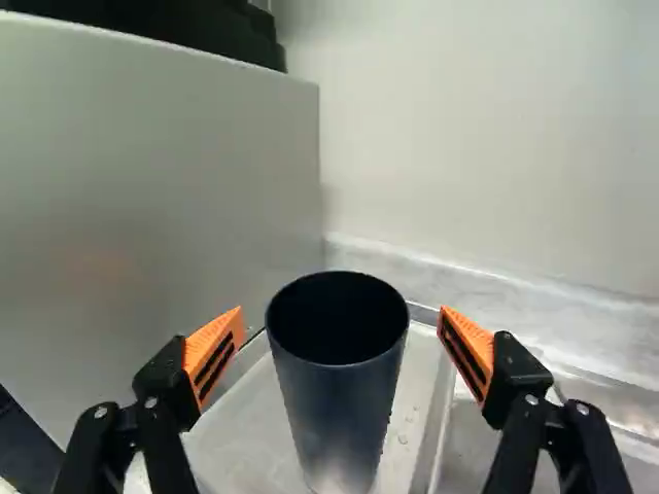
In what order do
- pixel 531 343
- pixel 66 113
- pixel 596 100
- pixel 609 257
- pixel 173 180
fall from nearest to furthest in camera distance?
pixel 66 113 → pixel 173 180 → pixel 596 100 → pixel 609 257 → pixel 531 343

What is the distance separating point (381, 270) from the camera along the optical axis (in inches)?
16.69

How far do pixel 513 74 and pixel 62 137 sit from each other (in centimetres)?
40.6

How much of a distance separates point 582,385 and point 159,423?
0.418 m

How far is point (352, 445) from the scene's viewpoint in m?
0.148

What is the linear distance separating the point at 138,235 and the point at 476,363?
0.233m

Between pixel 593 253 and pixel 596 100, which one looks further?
pixel 593 253

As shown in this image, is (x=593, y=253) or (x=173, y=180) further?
(x=593, y=253)

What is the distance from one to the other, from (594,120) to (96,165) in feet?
1.475

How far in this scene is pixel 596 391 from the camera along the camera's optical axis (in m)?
0.276

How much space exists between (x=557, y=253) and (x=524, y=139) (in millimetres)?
154

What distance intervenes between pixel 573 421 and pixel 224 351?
176mm

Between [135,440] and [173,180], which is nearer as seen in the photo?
[135,440]

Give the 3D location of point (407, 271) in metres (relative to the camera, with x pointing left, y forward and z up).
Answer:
(-0.112, 0.403, -0.025)

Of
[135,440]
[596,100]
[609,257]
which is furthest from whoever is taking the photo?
[609,257]

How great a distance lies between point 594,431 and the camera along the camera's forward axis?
0.292ft

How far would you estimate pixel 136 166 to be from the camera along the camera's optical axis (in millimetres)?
166

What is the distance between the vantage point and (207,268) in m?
0.232

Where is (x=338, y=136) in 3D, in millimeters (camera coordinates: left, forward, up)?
(1, 399, 194)

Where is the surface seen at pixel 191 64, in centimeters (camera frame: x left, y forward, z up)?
(11.0, 18.0, 14.3)

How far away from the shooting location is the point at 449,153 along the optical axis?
0.336 m

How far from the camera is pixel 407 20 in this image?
0.301 m

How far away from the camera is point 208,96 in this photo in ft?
0.647
